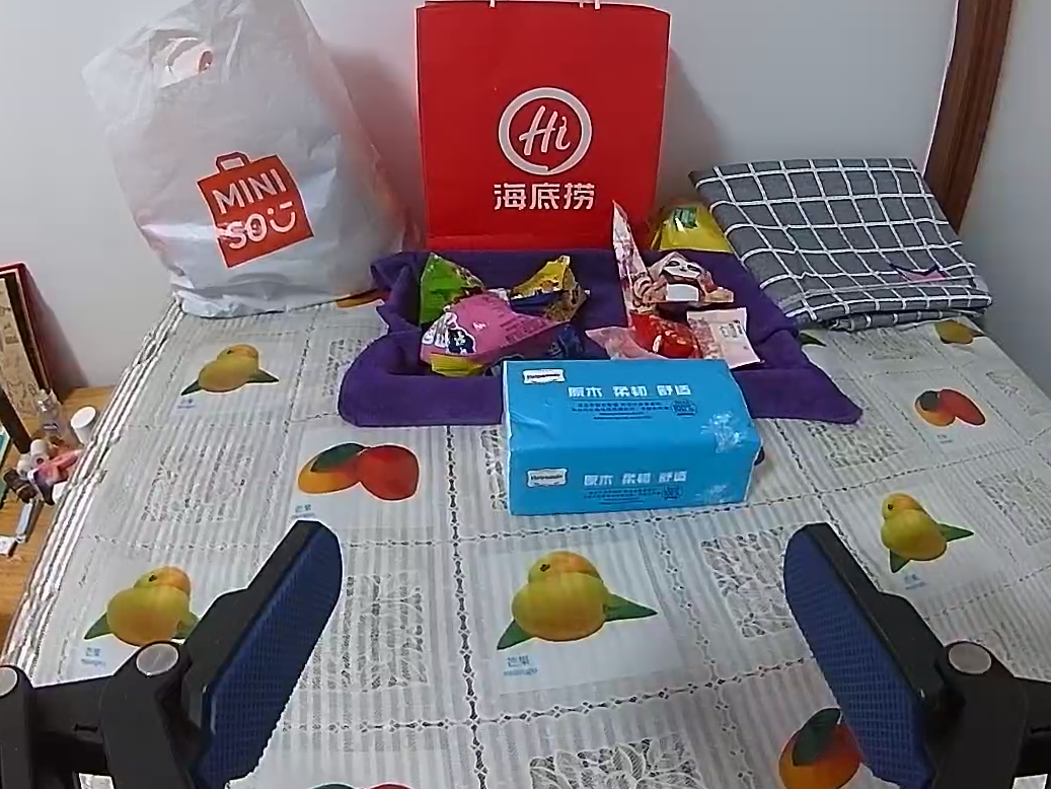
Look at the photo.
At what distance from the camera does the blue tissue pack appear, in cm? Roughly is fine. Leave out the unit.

36

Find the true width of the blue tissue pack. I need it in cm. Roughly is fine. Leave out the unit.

10

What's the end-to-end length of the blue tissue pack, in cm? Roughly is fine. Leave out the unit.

15

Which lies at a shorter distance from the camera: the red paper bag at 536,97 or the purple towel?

purple towel

